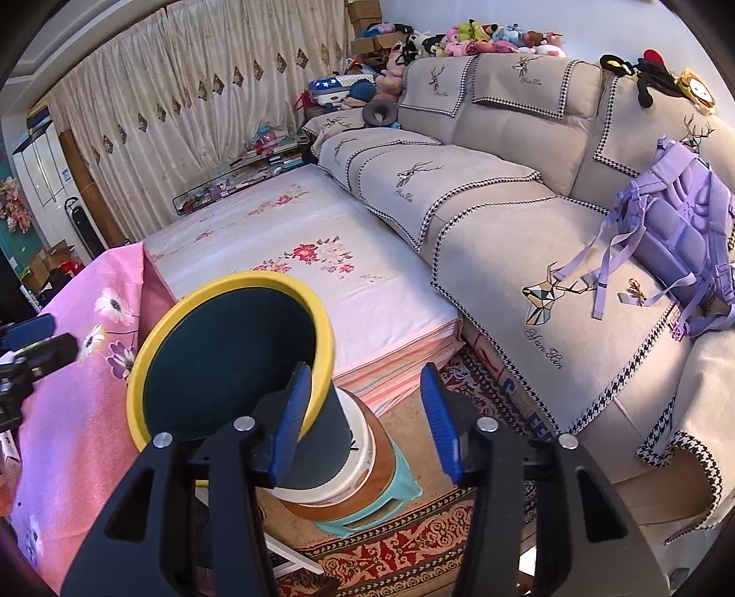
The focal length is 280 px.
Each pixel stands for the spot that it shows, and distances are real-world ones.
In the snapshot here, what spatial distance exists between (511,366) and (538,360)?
105 millimetres

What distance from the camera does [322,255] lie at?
1.157 metres

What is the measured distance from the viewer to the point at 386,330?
0.817 m

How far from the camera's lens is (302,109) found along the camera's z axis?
6.922 ft

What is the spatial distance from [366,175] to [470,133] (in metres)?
0.585

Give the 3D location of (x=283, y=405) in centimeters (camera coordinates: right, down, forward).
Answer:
(-2.7, 3.4, 8.5)

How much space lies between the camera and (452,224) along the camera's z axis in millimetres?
725

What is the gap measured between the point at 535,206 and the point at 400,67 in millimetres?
1666

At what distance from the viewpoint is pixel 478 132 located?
1.095 meters

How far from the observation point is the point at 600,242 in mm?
483

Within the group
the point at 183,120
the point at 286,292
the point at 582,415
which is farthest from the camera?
the point at 183,120

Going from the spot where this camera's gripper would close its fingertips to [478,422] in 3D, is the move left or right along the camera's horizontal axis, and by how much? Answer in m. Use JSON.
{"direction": "right", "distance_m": 0.032}

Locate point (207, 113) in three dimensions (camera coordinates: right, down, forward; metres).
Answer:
(-1.455, -1.729, 1.877)

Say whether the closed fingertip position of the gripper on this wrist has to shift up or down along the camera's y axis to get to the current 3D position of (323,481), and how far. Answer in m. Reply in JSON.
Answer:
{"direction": "down", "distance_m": 0.225}

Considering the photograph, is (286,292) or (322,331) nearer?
(322,331)

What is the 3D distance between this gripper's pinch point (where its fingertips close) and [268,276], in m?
0.206

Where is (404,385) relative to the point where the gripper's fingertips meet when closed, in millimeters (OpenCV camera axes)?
(125, 232, 740)

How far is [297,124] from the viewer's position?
224.7 cm

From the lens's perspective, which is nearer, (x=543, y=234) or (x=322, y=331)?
(x=322, y=331)

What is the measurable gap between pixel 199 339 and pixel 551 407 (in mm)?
640

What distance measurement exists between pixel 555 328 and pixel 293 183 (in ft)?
6.257

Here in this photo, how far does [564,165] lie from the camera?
0.755 m

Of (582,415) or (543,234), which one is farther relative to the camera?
(543,234)

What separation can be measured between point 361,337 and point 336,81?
1.922 metres

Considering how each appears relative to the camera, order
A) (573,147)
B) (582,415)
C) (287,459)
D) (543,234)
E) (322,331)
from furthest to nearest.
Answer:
(573,147) → (543,234) → (582,415) → (322,331) → (287,459)

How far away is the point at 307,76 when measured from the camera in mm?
1957

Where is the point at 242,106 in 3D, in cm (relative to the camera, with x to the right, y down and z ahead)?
(-112.9, -179.1, 196.3)
